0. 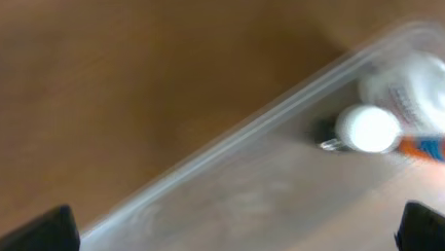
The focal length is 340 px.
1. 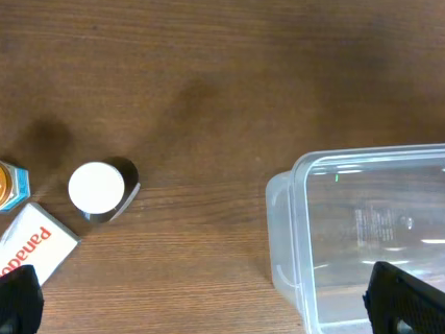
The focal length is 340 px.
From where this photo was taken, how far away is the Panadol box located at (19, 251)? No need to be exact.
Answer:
25 centimeters
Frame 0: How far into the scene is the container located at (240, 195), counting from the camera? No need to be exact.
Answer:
33 centimeters
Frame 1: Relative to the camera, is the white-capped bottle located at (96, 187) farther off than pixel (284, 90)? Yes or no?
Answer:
no
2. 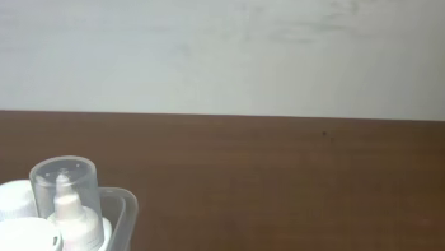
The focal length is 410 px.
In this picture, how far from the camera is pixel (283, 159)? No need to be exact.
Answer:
51 centimeters
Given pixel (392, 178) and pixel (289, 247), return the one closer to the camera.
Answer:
pixel (289, 247)
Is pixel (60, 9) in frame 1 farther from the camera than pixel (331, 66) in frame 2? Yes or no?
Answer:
no
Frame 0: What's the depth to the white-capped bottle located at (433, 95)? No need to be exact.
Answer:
21 centimeters
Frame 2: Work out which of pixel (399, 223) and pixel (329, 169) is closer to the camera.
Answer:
pixel (399, 223)
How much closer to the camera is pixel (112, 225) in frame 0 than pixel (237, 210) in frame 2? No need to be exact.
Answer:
7 centimeters
